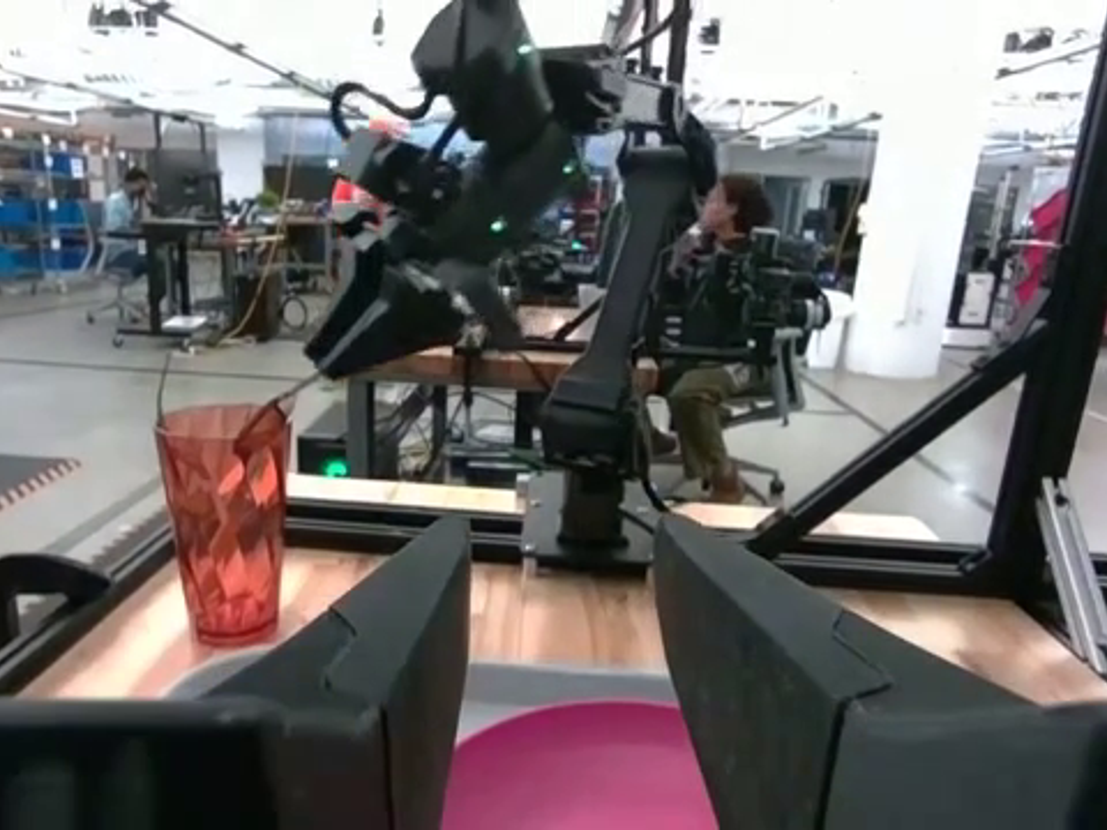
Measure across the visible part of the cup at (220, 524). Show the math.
Physical size ≈ 7.1 cm
Edges: (174, 524), (282, 524)
Size in pixels = 282 − 174 = 108 px
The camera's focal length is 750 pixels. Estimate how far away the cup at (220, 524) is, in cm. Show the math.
Depth = focal length × physical size / size in pixels = 750 × 7.1 / 108 = 49.3 cm
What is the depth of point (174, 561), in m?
0.637
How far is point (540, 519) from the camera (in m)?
0.701
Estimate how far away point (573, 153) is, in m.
0.476
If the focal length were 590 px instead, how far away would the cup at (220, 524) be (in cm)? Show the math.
Depth = focal length × physical size / size in pixels = 590 × 7.1 / 108 = 38.8 cm
